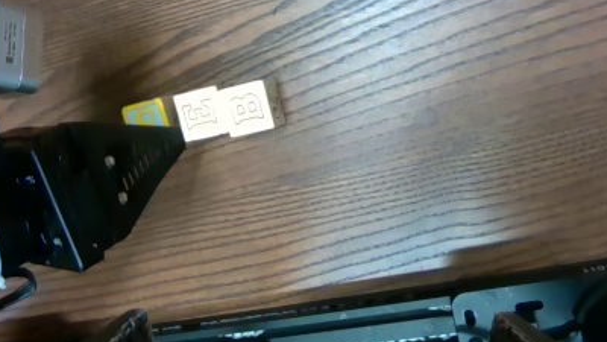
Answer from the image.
Q: Grasp planning: width of the block at (252, 114), in cm? No need to be exact.
A: My estimate is 4 centimeters.
